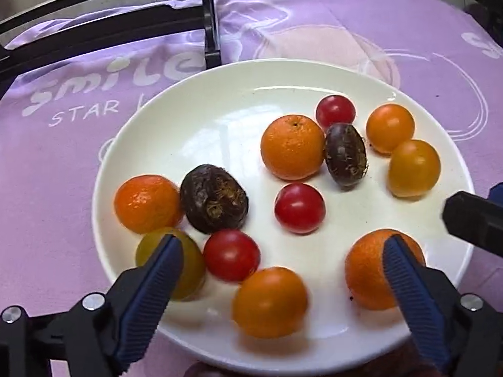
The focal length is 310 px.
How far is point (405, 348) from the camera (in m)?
0.139
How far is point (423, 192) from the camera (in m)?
0.194
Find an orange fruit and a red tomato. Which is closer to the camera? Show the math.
Orange fruit: pixel (291, 139), depth ~ 20.3 cm
Red tomato: pixel (299, 204), depth ~ 17.8 cm
Comparison: 17.8 < 20.3
Closer: red tomato
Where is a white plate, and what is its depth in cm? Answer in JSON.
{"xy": [211, 116], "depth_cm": 26.0}
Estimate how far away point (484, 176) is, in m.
0.226
